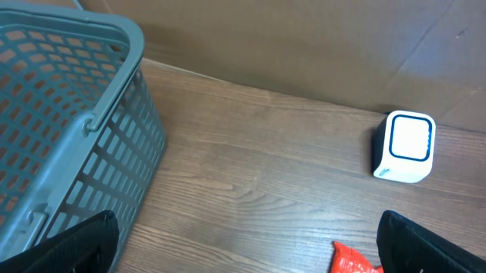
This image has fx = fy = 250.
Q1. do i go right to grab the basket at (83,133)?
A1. Nope.

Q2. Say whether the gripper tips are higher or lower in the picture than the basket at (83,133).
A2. Lower.

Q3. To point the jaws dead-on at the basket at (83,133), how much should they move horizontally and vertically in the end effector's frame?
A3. Left: 0.183 m, then down: 0.047 m.

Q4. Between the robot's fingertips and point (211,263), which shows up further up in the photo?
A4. The robot's fingertips.

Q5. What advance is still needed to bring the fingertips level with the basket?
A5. 0.181 m.

